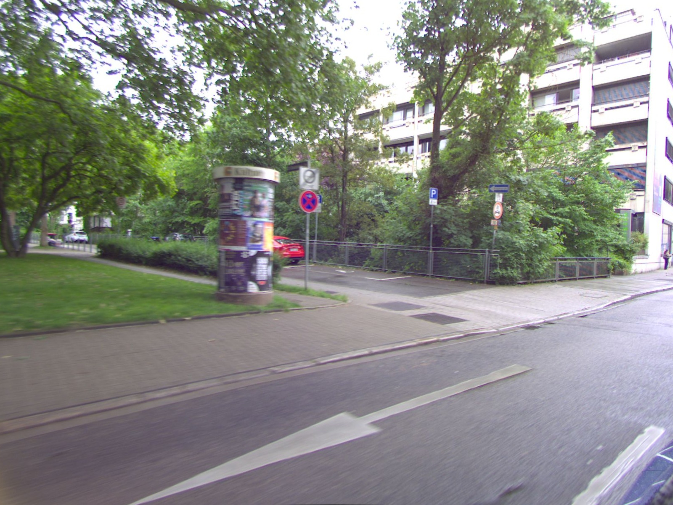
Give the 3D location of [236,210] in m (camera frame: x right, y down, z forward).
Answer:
(-2.10, -0.86, 8.74)

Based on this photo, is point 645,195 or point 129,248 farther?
point 645,195

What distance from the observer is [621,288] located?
15.1 m

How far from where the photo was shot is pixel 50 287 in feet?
29.6

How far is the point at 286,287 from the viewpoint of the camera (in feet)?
39.4

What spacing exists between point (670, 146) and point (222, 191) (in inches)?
1577

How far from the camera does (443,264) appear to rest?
17730 mm

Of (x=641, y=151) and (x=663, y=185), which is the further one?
(x=663, y=185)

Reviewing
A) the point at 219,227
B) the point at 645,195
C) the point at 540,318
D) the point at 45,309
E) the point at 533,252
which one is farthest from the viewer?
the point at 645,195

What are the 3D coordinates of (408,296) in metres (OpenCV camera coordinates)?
(1.99, 1.15, 11.55)

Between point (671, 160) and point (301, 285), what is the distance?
38.4 m

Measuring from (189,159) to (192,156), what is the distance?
527 millimetres

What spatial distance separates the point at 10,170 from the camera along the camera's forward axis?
828 inches

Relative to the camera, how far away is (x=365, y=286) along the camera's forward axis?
1334 centimetres

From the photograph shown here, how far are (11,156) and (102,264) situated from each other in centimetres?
886

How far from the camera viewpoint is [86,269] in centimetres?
1429

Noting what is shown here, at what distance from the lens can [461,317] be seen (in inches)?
348

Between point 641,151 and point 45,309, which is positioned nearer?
point 45,309

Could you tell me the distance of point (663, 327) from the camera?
853cm

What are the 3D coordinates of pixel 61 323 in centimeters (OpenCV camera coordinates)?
(-405, 101, 613)

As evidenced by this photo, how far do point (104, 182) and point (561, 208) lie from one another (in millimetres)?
24882

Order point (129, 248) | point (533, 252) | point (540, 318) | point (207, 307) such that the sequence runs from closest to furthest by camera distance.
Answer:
point (207, 307) < point (540, 318) < point (533, 252) < point (129, 248)

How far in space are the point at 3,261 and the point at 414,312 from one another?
16.4m
